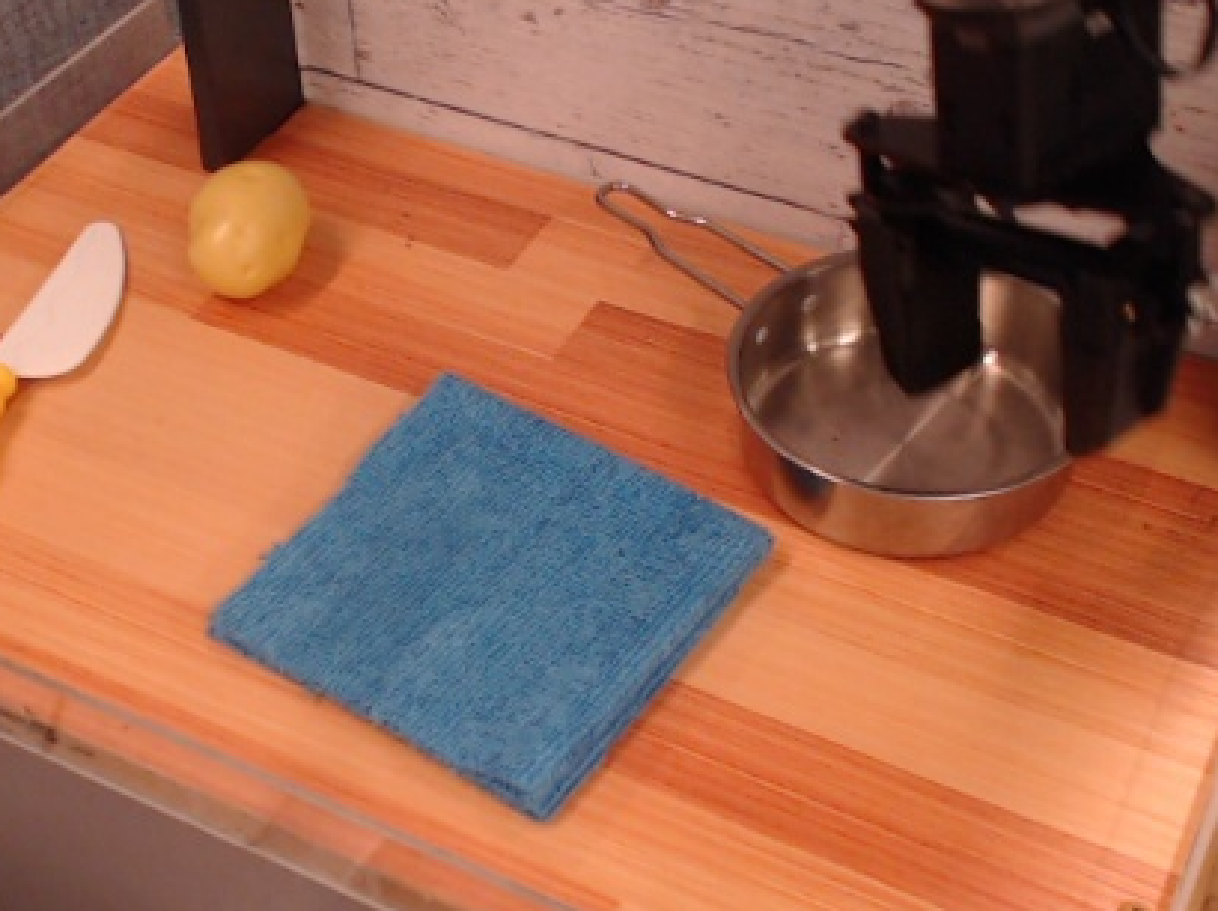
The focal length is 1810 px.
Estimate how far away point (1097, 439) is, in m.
0.415
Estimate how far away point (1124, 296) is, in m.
0.389
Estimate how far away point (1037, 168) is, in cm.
39.7
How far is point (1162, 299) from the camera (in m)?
0.391
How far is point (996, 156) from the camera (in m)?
0.401
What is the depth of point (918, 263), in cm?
44.6
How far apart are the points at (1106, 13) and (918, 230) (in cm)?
7.1
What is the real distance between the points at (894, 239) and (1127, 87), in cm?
6.3
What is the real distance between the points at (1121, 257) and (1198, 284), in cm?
1.7
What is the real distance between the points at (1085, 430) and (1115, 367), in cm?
2.2
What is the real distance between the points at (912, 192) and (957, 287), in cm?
3.1
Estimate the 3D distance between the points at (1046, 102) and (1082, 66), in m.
0.013
